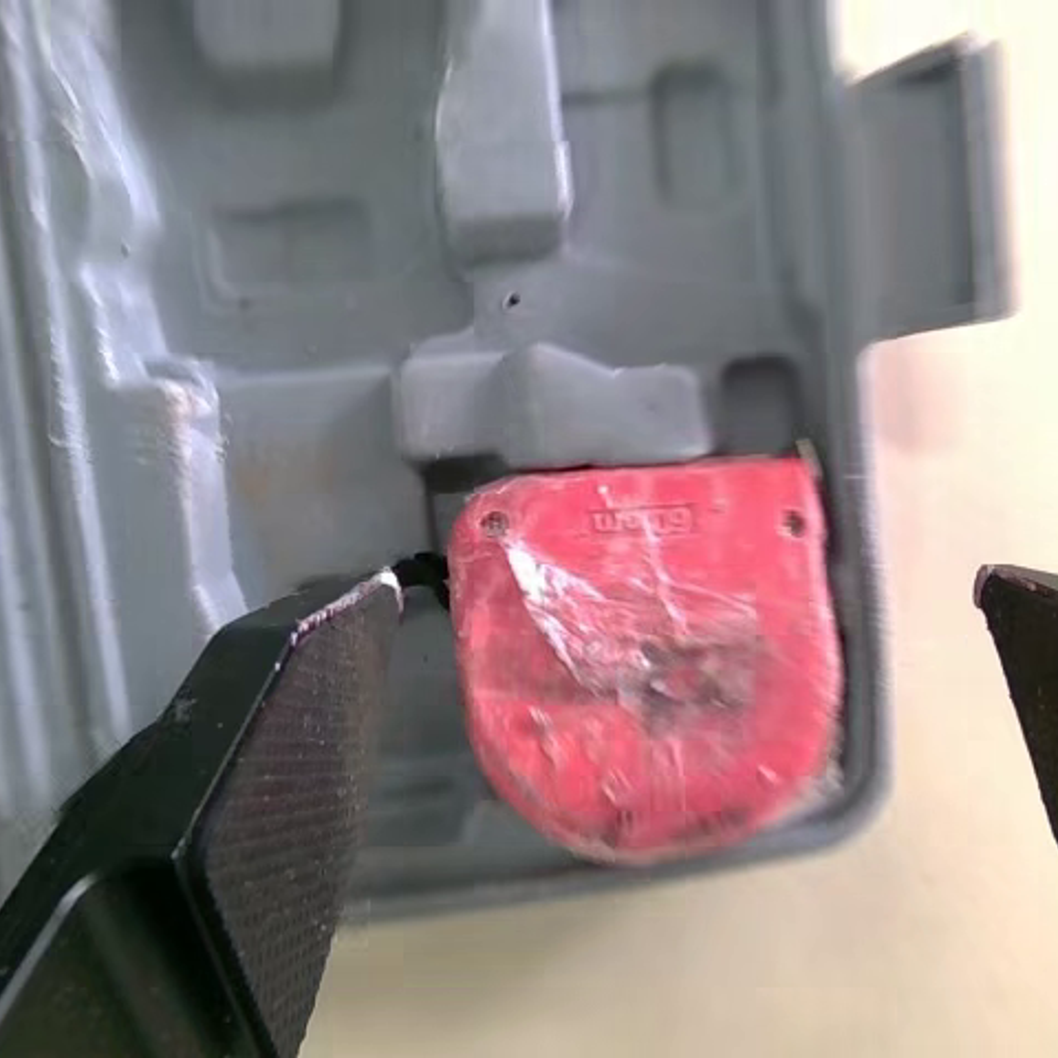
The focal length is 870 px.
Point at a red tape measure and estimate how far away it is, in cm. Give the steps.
Location: (651, 651)
Endpoints: (628, 468), (667, 859)
Span in pixels = √((667 - 628)² + (859 - 468)²) = 393 px
Real span ≈ 5.6 cm
Depth = focal length × real span / span in pixels = 870 × 5.6 / 393 = 12.4 cm
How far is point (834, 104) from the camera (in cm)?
12.9
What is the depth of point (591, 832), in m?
0.117
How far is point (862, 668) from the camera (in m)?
0.137
